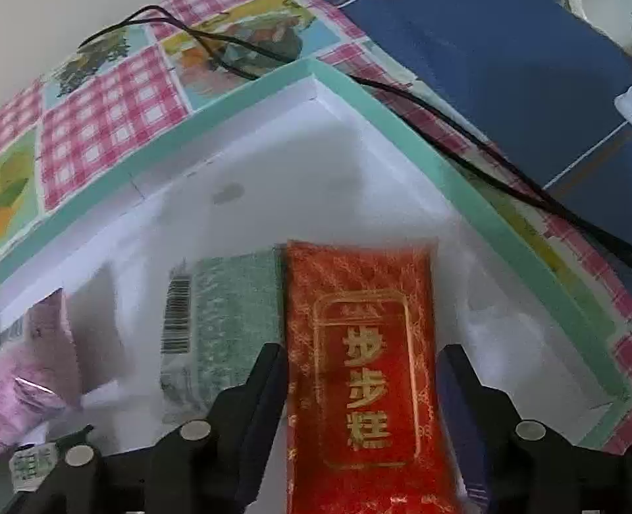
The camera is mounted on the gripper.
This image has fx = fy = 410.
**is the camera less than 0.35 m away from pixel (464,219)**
yep

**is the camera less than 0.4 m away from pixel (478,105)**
yep

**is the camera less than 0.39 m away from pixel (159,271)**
yep

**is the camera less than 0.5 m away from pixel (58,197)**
yep

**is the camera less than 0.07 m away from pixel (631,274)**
nope

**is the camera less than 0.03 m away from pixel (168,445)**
nope

